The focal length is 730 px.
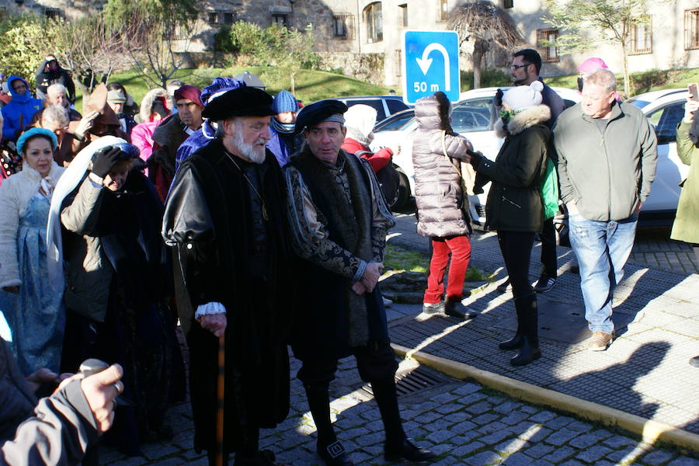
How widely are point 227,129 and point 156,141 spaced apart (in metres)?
2.37

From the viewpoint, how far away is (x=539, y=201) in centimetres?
532

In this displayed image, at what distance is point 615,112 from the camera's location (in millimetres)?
5281

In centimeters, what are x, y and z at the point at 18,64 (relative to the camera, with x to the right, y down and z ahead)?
(-1392, -710, 3061)

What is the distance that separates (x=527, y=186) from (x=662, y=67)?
2920 cm

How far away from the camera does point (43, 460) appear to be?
74.1 inches

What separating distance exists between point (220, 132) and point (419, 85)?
10.3 feet

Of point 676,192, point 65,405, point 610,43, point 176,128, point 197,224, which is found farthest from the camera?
point 610,43

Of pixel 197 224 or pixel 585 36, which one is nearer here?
pixel 197 224

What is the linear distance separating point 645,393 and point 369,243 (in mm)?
2127

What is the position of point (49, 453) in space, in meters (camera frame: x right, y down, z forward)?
(-0.78, 0.57, 1.89)

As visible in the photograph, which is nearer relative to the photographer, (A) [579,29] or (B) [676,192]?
(B) [676,192]

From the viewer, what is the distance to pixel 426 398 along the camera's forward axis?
15.9 feet

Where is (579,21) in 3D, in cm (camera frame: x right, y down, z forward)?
(971, -896, 3083)

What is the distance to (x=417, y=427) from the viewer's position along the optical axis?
14.5ft

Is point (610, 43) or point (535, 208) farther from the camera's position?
point (610, 43)

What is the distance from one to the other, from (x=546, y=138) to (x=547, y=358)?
5.31 ft

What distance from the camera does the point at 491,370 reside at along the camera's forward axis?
5184mm

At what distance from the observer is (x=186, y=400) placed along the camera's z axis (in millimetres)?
5008

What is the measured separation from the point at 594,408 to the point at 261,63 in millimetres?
36425

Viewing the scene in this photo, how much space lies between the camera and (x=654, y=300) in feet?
21.8

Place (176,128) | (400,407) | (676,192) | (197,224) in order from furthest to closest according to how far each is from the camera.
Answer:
(676,192), (176,128), (400,407), (197,224)

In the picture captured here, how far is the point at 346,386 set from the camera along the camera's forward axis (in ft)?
16.7
